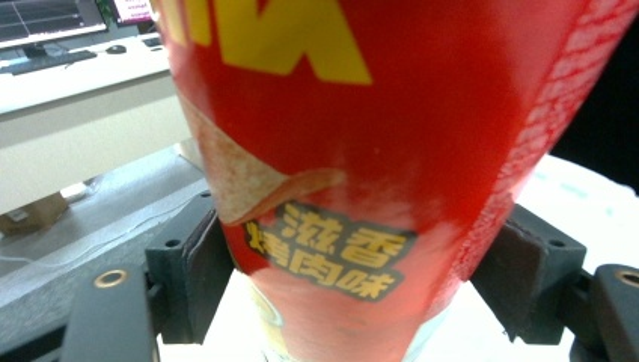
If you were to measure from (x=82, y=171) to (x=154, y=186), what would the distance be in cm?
53.2

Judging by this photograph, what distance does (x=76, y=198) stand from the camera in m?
1.851

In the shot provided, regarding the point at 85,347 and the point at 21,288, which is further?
the point at 21,288

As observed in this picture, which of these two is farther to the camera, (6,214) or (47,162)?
(6,214)

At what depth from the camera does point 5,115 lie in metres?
1.149

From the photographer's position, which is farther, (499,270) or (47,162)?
(47,162)

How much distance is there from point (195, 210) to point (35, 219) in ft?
6.903

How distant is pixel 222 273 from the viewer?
8.5cm

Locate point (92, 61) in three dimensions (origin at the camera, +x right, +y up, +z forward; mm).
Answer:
(-1008, 534, 1440)

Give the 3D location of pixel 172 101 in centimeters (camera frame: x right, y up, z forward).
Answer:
(-69.1, 37.3, 153.1)

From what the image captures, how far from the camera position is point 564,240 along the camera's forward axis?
7.0 cm

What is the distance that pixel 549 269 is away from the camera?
0.226 feet

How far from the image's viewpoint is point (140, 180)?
1972 millimetres

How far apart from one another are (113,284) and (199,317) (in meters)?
0.021

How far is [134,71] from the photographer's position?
1377 mm

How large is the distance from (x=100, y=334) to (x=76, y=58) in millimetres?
1823

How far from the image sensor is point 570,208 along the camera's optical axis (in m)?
0.265
